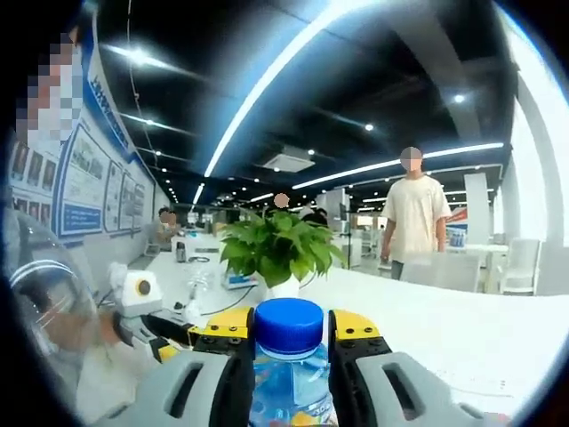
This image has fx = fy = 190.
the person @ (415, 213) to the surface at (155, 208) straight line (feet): 20.1
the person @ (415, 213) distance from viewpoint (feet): 3.6
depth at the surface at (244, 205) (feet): 17.9
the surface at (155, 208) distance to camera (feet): 15.1
